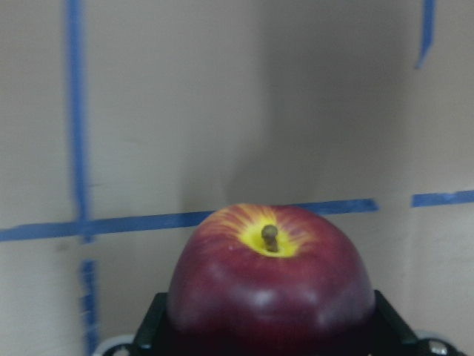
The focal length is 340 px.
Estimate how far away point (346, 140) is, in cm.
25.2
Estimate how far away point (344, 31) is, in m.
0.242
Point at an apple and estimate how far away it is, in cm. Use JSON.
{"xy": [269, 277], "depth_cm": 14.1}
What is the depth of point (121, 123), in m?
0.225
